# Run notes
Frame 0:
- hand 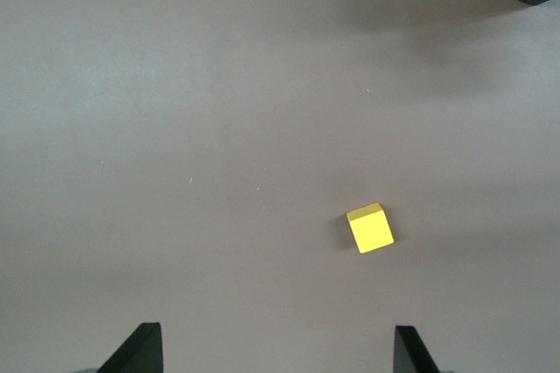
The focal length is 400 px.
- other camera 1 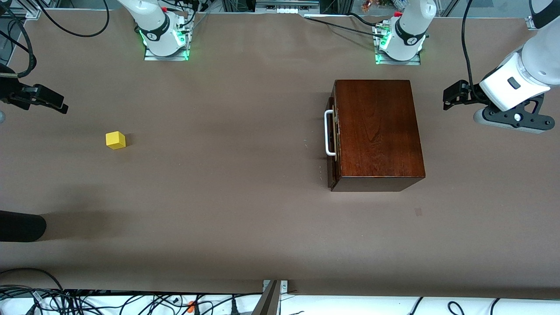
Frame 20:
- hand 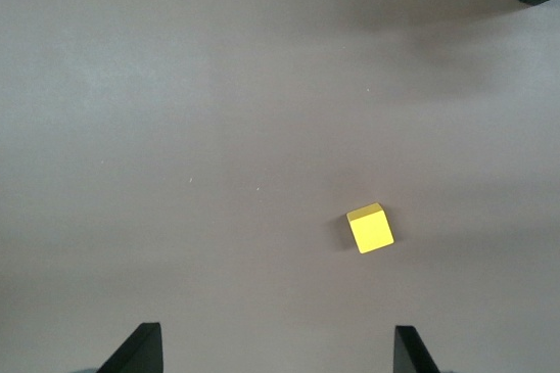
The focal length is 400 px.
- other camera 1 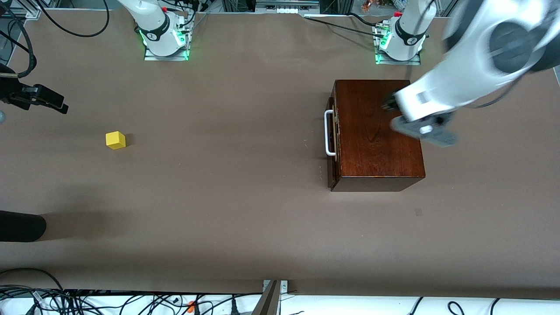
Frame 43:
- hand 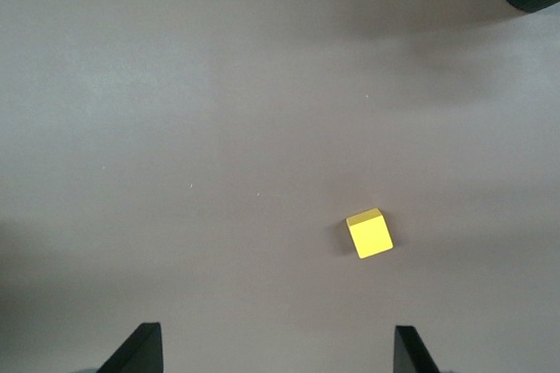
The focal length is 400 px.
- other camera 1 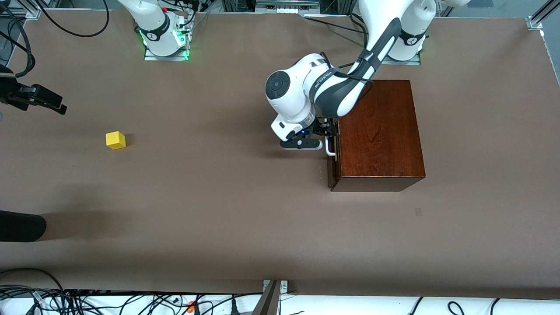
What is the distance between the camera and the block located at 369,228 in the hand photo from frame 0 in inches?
~21.3 inches.

